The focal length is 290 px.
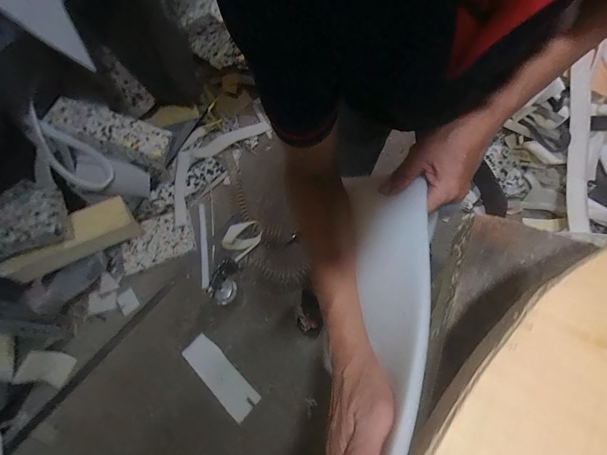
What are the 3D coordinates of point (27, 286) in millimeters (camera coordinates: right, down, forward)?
(-980, 208, 1023)

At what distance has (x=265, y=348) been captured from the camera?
104.6 centimetres

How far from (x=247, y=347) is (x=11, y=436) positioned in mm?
883

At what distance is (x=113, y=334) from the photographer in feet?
3.716

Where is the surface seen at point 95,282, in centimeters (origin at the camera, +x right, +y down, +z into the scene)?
(-86.1, 22.7, 119.1)

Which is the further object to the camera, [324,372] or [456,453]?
[324,372]

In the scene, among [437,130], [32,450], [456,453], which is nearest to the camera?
[456,453]

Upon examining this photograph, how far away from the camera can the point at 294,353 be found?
41.29 inches

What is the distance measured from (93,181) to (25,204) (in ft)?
0.722

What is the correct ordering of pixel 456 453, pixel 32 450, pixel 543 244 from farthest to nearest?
pixel 32 450
pixel 543 244
pixel 456 453

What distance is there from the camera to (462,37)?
197mm

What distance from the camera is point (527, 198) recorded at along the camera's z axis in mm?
1208

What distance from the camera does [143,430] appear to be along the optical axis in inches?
37.40

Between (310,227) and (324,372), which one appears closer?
(324,372)

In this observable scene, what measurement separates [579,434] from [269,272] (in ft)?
3.356

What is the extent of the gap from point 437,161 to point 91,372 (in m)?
1.385

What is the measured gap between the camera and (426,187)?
0.322m

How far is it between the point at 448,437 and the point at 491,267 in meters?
0.267

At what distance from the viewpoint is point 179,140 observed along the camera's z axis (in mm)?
1490

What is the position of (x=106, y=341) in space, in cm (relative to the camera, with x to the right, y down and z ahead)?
(-76.4, 44.3, 111.5)

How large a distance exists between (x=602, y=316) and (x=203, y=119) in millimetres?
1694

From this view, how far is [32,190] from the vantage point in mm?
1053

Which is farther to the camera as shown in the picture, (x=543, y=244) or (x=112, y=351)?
(x=112, y=351)
